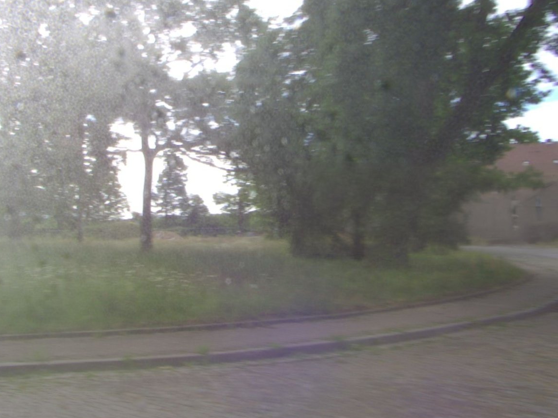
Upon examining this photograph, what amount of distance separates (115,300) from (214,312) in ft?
5.56

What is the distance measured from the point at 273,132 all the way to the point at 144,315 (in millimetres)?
7877

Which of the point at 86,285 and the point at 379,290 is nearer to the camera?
the point at 86,285

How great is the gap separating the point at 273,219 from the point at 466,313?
41005mm

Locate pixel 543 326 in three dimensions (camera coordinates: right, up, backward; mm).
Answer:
(4488, -1953, -8792)

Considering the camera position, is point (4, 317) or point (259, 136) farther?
point (259, 136)

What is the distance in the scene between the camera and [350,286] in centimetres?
1065

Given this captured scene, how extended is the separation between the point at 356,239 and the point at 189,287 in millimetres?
13253

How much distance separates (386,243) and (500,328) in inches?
265

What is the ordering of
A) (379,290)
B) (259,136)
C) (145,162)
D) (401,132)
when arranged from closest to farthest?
(401,132), (379,290), (259,136), (145,162)

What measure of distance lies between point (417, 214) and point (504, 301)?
485 centimetres

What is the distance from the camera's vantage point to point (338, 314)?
8620mm

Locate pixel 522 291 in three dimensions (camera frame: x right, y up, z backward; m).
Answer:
(5.99, -2.01, -12.74)

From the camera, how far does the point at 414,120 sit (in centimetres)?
920

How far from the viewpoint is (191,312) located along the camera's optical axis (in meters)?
7.63

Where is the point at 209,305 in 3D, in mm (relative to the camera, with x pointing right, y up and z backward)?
(-1181, -1584, -7922)

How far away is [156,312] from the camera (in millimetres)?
7555

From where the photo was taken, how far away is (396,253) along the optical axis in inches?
596

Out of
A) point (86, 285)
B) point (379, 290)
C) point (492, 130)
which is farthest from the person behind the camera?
point (492, 130)

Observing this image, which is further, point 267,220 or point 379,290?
point 267,220

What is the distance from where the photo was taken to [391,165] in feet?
31.3

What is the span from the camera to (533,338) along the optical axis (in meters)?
7.80

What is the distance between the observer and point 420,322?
329 inches
